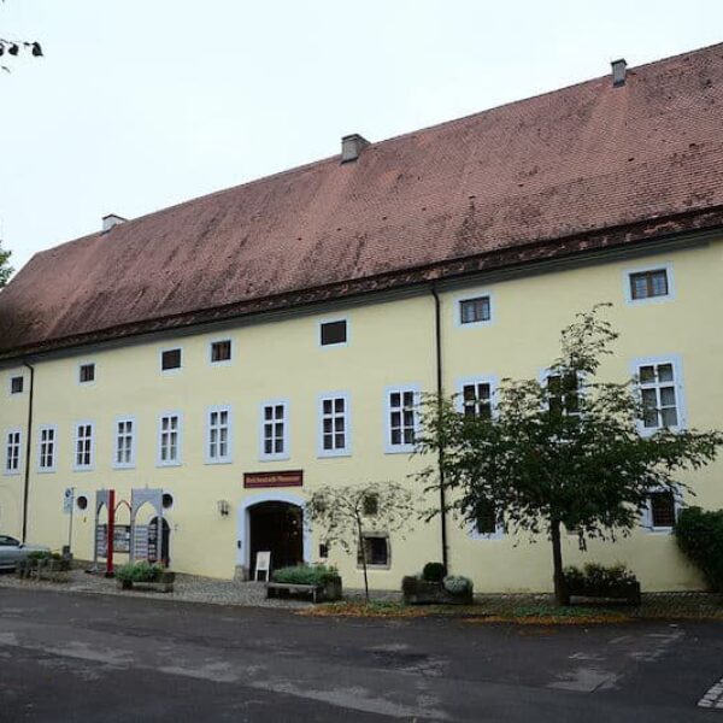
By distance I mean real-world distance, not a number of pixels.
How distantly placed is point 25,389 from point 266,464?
12.0m

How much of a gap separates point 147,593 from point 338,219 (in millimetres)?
12169

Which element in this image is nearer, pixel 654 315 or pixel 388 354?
pixel 654 315

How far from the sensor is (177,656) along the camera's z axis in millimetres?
11727

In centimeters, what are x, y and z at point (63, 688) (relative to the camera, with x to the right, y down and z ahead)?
(-328, 359, 943)

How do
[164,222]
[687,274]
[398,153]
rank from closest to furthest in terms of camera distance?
[687,274]
[398,153]
[164,222]

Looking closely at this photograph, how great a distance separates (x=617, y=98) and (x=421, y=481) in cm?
1215

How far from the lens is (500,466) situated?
16.0 metres

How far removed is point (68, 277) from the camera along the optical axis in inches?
1330

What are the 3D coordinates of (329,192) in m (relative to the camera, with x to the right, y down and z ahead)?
(-1.05, -5.55, 28.14)

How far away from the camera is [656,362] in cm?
1892

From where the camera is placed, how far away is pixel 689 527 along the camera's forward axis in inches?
682

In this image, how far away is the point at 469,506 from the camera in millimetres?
16969

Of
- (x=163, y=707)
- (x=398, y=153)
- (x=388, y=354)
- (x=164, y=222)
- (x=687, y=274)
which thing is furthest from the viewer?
(x=164, y=222)

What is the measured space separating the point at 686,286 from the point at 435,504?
25.6 ft

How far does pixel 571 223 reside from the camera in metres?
20.6

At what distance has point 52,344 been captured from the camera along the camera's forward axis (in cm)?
3006

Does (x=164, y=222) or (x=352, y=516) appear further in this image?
(x=164, y=222)

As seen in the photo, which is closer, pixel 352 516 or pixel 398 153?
pixel 352 516

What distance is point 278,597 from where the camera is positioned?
2006 cm

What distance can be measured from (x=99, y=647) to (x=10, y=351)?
21401mm

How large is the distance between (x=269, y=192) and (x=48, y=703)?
23.7 m

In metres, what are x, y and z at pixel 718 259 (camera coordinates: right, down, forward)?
(7.72, -2.20, 18.55)
